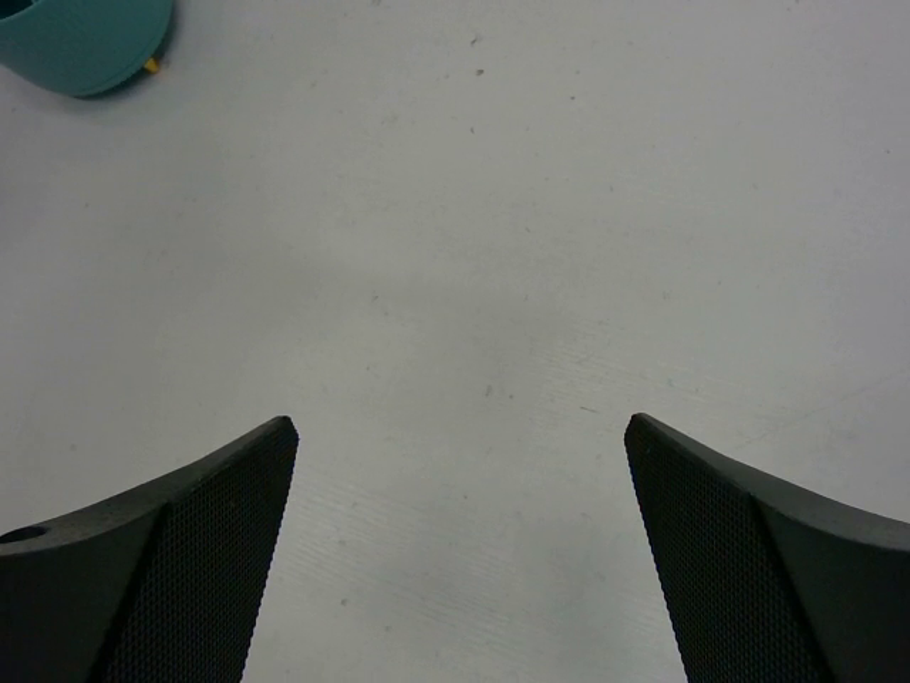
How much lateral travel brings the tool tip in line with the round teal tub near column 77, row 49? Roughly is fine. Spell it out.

twenty-seven centimetres to the left

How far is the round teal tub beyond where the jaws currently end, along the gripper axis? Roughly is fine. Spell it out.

thirty-three centimetres

